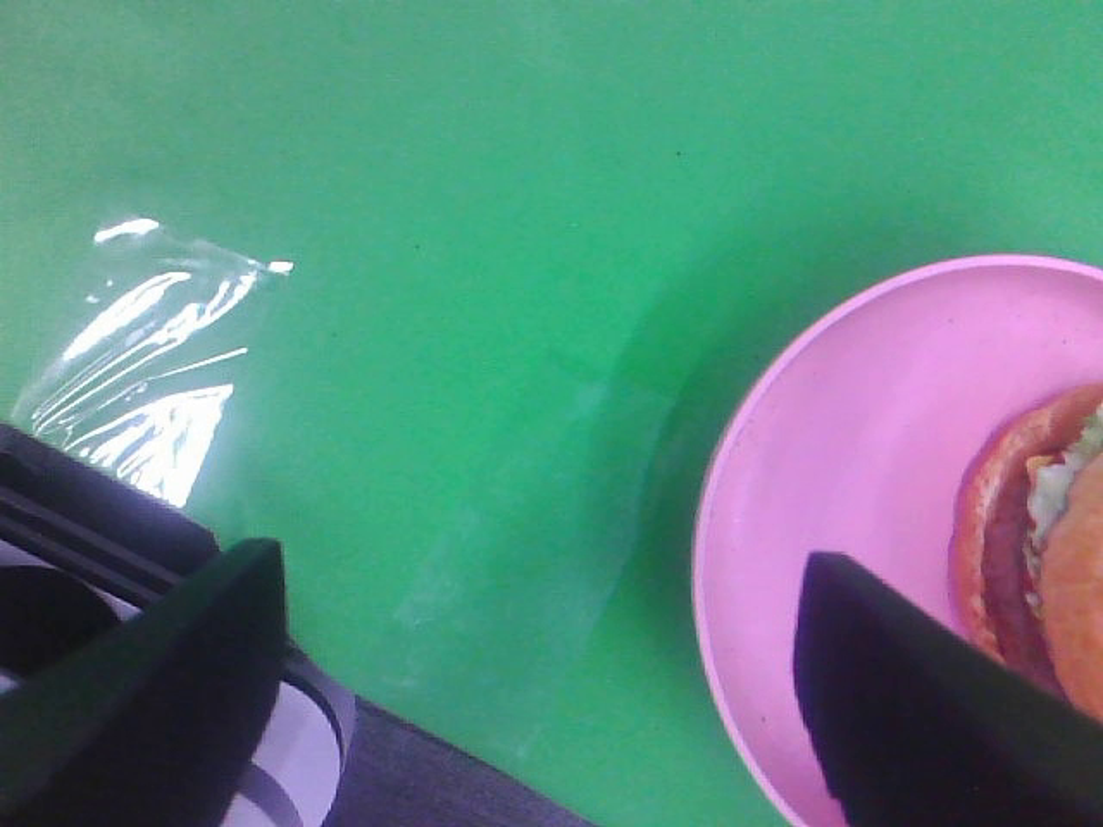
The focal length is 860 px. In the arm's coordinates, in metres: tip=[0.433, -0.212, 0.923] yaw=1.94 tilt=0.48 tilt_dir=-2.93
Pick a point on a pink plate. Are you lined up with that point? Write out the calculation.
Pink plate: pixel (826, 498)
Where the gripper would land: (499, 532)
Error right in the image ≈ 0.105 m
Error up in the image ≈ 0.011 m
Image right, in the arm's axes = (cos(yaw), sin(yaw)) = (cos(1.94), sin(1.94)) = (-0.361, 0.933)
Image up, in the arm's axes = (-sin(yaw), cos(yaw)) = (-0.933, -0.361)
Move = error right × image right + error up × image up = 0.105 × (-0.361, 0.933) + 0.011 × (-0.933, -0.361) = (-0.048, 0.094) m
New position = tip + move = (0.433, -0.212) + (-0.048, 0.094) = (0.385, -0.118) m
Length of the move = √((-0.048)² + 0.094²) = 0.106 m
Lined up (within 0.02 m)? 0.106 ≥ 0.02, so no
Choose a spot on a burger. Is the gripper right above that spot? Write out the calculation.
Burger: pixel (1036, 536)
Where the gripper would land: (499, 532)
Error right in the image ≈ 0.157 m
Error up in the image ≈ 0.001 m
Image right, in the arm's axes = (cos(yaw), sin(yaw)) = (cos(1.94), sin(1.94)) = (-0.361, 0.933)
Image up, in the arm's axes = (-sin(yaw), cos(yaw)) = (-0.933, -0.361)
Move = error right × image right + error up × image up = 0.157 × (-0.361, 0.933) + 0.001 × (-0.933, -0.361) = (-0.058, 0.146) m
New position = tip + move = (0.433, -0.212) + (-0.058, 0.146) = (0.375, -0.066) m
Length of the move = √((-0.058)² + 0.146²) = 0.157 m
Lined up (within 0.02 m)? 0.157 ≥ 0.02, so no
